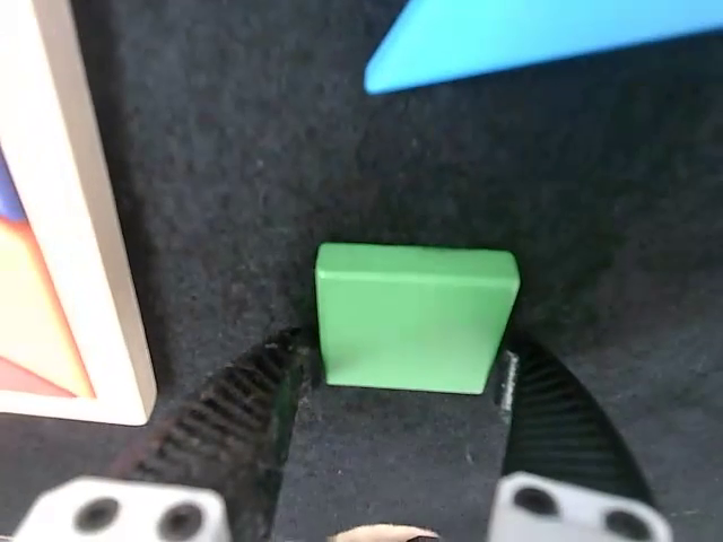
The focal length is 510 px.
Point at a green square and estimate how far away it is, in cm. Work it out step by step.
Position in the image: (417, 317)
Endpoints: (316, 313), (507, 323)
Span in the image = √((507 − 316)² + (323 − 313)²) = 191 px
Physical span ≈ 4.1 cm
Depth = focal length × physical span ÷ span in the image = 510 × 4.1 ÷ 191 = 10.9 cm
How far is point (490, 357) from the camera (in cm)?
11.7
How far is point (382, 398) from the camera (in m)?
0.143
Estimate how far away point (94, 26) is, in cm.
7.8
